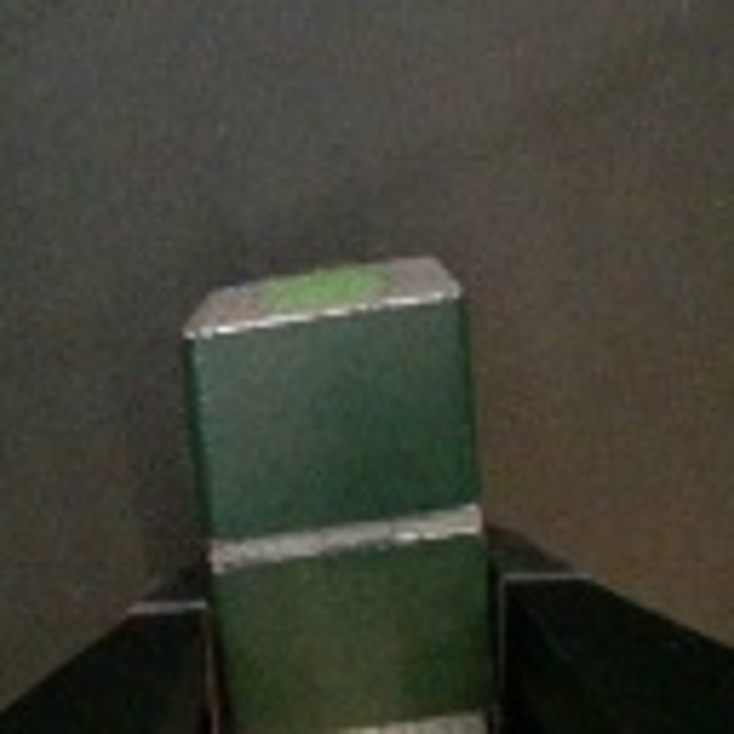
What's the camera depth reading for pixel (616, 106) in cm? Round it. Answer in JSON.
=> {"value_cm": 15}
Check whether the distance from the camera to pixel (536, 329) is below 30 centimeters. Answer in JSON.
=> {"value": true}
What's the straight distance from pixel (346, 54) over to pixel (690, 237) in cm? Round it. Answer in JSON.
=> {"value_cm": 6}
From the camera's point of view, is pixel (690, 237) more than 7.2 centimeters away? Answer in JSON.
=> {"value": true}
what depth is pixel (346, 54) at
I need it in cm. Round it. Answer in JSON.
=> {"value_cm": 15}
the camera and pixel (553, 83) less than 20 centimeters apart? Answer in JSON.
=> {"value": true}
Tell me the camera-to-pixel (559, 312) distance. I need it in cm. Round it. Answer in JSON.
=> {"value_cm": 16}
